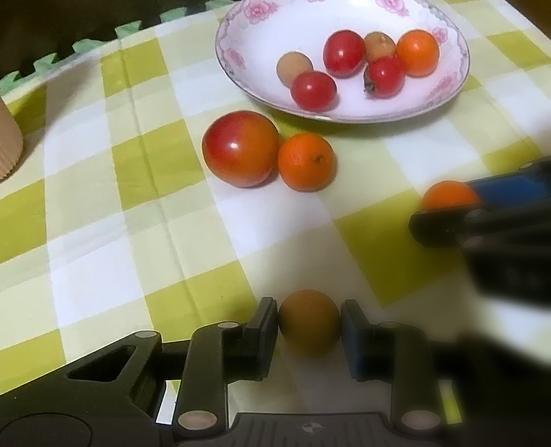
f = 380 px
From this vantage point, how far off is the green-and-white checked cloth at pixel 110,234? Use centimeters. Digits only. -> 21.2
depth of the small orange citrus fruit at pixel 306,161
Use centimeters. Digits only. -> 20.2
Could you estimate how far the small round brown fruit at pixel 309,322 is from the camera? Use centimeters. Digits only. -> 14.4
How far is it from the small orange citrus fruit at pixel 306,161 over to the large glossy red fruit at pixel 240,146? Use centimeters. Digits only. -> 3.7
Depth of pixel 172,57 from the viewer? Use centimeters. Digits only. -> 28.7
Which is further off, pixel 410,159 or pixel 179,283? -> pixel 410,159
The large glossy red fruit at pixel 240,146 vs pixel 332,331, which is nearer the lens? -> pixel 332,331
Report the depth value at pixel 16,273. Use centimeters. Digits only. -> 20.0
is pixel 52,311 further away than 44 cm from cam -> no
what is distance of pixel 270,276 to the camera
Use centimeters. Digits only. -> 19.7
